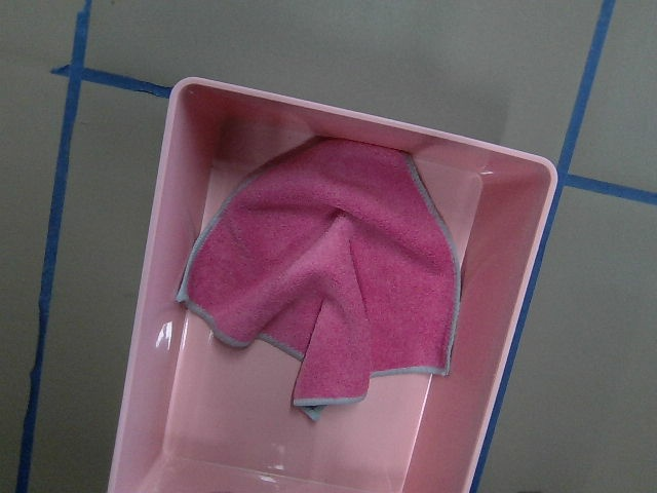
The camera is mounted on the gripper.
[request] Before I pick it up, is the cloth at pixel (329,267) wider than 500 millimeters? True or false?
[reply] False.
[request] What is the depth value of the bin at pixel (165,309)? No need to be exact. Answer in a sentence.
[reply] The bin at pixel (165,309) has a depth from the camera of 35 centimeters.
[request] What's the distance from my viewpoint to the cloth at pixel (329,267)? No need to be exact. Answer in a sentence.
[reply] Relative to the camera, the cloth at pixel (329,267) sits at a depth of 37 centimeters.
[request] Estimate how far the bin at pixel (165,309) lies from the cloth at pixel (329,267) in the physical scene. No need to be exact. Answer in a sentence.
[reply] As the crow flies, the cloth at pixel (329,267) to the bin at pixel (165,309) is 13 centimeters.
